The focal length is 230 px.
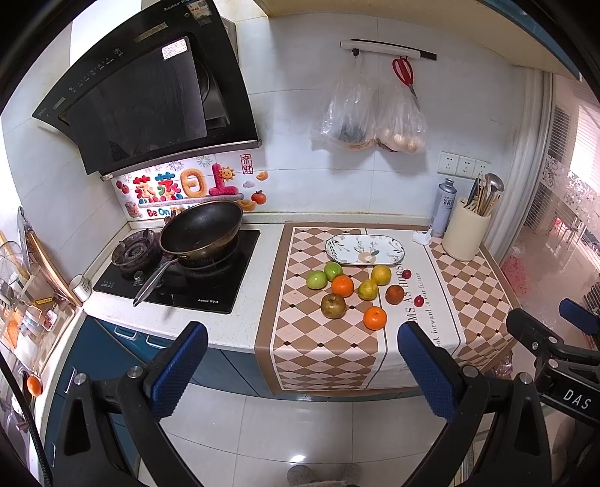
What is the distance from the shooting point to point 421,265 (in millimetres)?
720

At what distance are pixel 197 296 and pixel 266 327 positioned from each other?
25.7cm

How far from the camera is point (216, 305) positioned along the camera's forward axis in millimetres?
630

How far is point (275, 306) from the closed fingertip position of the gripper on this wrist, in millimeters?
517

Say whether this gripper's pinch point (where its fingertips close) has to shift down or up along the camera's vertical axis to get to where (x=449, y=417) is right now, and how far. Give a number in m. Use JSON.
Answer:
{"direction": "down", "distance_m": 0.025}

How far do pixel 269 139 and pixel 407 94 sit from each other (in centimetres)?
49.2

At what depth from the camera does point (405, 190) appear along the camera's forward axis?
0.815 meters

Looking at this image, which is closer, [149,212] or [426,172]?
[426,172]

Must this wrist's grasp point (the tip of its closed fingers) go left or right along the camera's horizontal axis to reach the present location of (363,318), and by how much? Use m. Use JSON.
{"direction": "right", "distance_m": 0.156}

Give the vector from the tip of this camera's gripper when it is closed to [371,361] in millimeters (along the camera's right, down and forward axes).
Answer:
(178, 240, 397)

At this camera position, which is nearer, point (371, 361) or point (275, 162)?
point (371, 361)

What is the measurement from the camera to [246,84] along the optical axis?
1.935ft

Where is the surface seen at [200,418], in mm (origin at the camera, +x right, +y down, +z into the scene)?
(-570, 917, 955)

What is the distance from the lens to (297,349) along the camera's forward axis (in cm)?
52.7

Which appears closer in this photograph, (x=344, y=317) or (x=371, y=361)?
(x=371, y=361)

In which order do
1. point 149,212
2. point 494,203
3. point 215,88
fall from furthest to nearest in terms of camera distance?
point 149,212, point 494,203, point 215,88

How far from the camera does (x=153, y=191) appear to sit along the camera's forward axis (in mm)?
882

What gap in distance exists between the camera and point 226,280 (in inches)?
27.79

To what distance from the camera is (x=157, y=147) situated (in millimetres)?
568

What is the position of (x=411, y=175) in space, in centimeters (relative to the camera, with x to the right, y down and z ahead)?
(41.6, -30.4, 76.6)

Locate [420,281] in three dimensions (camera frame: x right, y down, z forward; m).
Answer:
(0.381, 0.084, 0.667)

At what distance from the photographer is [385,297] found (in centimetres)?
61.3

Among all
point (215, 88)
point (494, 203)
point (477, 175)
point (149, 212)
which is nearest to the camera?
point (215, 88)

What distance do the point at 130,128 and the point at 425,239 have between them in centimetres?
115.4

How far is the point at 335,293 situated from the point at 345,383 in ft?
1.015

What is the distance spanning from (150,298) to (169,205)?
0.483 m

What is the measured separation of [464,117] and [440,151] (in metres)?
0.178
